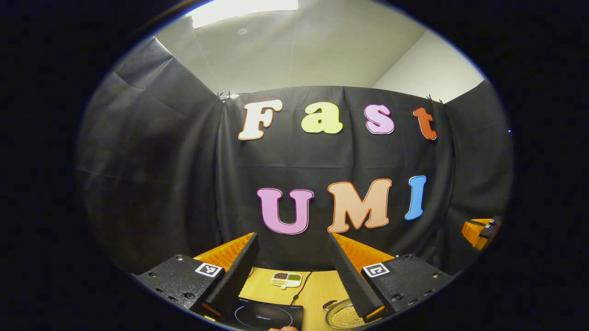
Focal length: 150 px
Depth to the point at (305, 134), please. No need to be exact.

The point at (305, 134) is at a depth of 0.86 m.

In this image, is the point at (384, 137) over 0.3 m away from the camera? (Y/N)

Y

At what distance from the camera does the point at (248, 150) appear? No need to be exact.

From the lens, the point at (248, 150) is about 0.90 m away.

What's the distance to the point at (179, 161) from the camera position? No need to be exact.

By my estimate, the point at (179, 161) is 0.62 m from the camera.

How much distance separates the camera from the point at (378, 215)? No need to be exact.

The camera is separated from the point at (378, 215) by 0.68 m.

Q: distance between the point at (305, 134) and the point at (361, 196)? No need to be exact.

The actual distance between the point at (305, 134) and the point at (361, 196) is close to 0.52 m.

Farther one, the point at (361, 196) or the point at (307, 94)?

Of the point at (361, 196) and the point at (307, 94), the one farther from the camera is the point at (307, 94).

